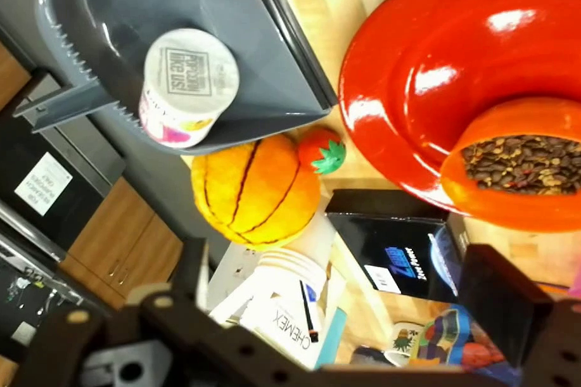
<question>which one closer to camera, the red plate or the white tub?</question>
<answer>the red plate</answer>
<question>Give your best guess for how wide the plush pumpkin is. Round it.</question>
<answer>12 centimetres</answer>
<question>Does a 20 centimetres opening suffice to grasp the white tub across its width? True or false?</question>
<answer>true</answer>
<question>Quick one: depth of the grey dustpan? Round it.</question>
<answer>40 centimetres</answer>
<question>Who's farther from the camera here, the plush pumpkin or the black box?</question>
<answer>the black box</answer>
